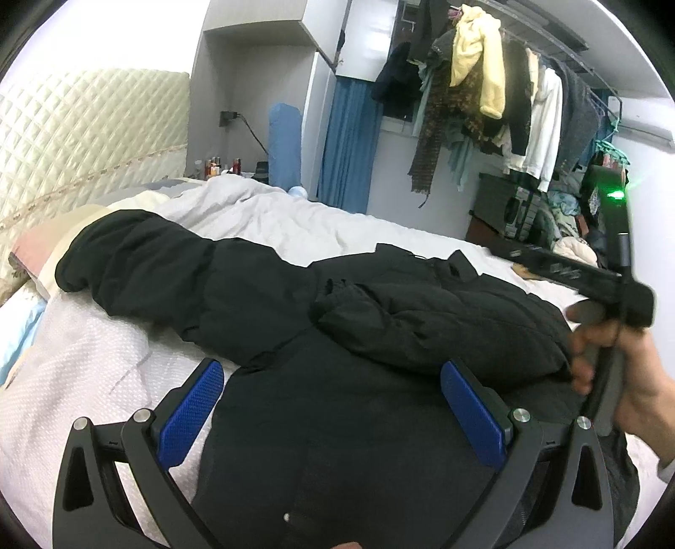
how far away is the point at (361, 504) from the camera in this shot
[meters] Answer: About 0.145m
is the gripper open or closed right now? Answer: it's open, with its two blue-padded fingers spread wide apart.
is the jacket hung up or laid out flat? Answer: laid out, with one sleeve folded over
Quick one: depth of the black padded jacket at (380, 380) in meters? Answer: About 0.260m
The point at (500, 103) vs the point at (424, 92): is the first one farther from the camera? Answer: No
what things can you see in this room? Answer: a bed with a padded headboard, a black jacket, clothes hanging on a rail, a blue curtain, some small bottles and a hand holding a black device with a green light.
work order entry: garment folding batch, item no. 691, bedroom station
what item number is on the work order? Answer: item no. 691
